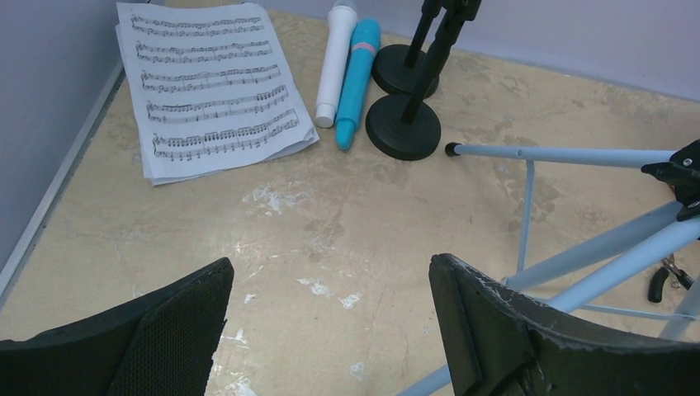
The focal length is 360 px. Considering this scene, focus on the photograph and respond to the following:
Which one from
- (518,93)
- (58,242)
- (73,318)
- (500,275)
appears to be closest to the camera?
(73,318)

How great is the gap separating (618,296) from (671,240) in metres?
0.304

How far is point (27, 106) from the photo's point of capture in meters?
0.371

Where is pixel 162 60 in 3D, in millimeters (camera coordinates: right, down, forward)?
(-261, -190, 475)

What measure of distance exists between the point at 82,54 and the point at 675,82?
98.8cm

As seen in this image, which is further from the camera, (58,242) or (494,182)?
(494,182)

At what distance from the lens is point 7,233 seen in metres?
0.359

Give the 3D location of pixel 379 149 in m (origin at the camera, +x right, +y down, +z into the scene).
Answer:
(0.033, -0.071, 0.485)

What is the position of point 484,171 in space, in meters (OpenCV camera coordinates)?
(0.183, -0.043, 0.503)

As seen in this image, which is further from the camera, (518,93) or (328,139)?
(518,93)

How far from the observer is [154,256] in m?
0.368

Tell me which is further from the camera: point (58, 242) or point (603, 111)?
point (603, 111)

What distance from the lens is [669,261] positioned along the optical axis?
1.593 feet

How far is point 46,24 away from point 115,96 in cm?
9.4

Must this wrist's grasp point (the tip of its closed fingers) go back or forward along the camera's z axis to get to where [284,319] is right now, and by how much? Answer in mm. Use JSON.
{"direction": "forward", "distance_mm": 216}

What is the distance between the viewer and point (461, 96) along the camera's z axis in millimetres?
565

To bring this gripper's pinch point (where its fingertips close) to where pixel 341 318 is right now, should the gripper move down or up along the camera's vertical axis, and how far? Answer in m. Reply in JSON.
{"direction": "down", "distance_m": 0.099}

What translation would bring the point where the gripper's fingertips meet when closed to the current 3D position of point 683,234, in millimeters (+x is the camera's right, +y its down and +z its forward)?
(203, -5, 61)

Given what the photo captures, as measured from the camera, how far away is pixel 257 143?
0.450 m

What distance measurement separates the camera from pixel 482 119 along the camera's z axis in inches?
21.67

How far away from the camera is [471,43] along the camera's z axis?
0.629 metres

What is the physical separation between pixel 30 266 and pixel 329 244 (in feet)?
0.970

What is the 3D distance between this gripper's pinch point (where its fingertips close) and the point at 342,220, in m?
0.280

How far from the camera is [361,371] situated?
0.356 metres

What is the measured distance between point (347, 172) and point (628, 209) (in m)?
0.424

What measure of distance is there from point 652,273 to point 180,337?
594 millimetres

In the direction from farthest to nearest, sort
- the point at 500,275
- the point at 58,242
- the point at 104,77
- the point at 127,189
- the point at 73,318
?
1. the point at 104,77
2. the point at 500,275
3. the point at 127,189
4. the point at 58,242
5. the point at 73,318
